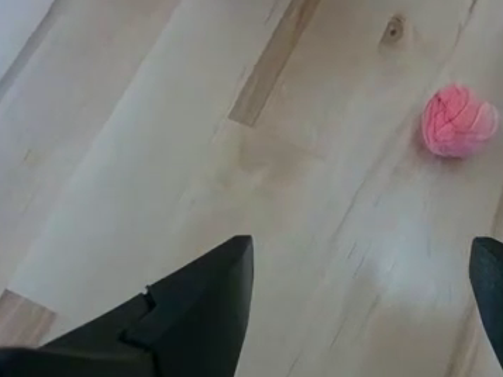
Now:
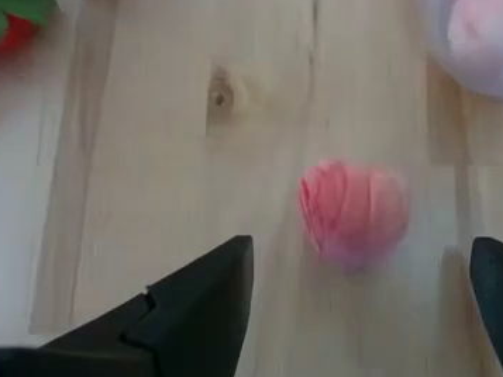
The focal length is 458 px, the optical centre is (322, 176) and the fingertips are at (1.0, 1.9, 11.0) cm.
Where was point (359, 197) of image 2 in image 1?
[470, 113]
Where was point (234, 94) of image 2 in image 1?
[403, 33]
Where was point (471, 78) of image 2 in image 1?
out of view
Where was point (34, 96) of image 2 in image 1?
out of view
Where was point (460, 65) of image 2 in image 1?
out of view
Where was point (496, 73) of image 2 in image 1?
out of view
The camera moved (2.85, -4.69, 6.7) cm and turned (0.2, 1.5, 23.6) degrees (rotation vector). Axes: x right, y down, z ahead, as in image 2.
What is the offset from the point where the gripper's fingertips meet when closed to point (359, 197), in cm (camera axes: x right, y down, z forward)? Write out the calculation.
Same point in image 1: (470, 113)
Lens distortion: small
Without the rotation = (470, 113) rotated by (-0.2, -1.5, -23.6) degrees = (420, 64)
Disparity in y = 64 − 197 = -133 px
Pixels from centre = 64 − 176 = -112 px
Depth = (focal length × move down − pixels from centre × move ahead) ÷ disparity = (458 × (-4.69) − (-112) × 6.7) ÷ (-133) = (-2148.02 − (-750.4)) ÷ (-133) = -1397.62 ÷ (-133) = 10.5 cm
Right of the camera = (x − centre x) × depth ÷ focal length = (359 − 322) × 10.5 ÷ 458 = 0.8 cm
Down from the camera = (y − centre y) × depth ÷ focal length = (197 − 176) × 10.5 ÷ 458 = 0.5 cm
Offset = (right, down, depth) − fingertips = (0.8, 0.5, 10.5) − (1.0, 1.9, 11.0) = (-0.2, -1.4, -0.5) cm
Between the fingers? maybe
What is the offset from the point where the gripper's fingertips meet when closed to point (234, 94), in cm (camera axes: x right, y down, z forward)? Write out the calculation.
Same point in image 1: (403, 33)
Lens distortion: small
Without the rotation = (403, 33) rotated by (-0.2, -1.5, -23.6) degrees = (328, 17)
Disparity in x = 328 − 234 = 94 px
Pixels from centre = 328 − 322 = 6 px
Depth = (focal length × move right − pixels from centre × move ahead) ÷ disparity = (458 × 2.85 − 6 × 6.7) ÷ 94 = (1305.3 − 40.2) ÷ 94 = 1265.1 ÷ 94 = 13.5 cm
Right of the camera = (x − centre x) × depth ÷ focal length = (234 − 322) × 13.5 ÷ 458 = -2.6 cm
Down from the camera = (y − centre y) × depth ÷ focal length = (94 − 176) × 13.5 ÷ 458 = -2.4 cm
Offset = (right, down, depth) − fingertips = (-2.6, -2.4, 13.5) − (1.0, 1.9, 11.0) = (-3.6, -4.3, 2.5) cm
Between the fingers? no
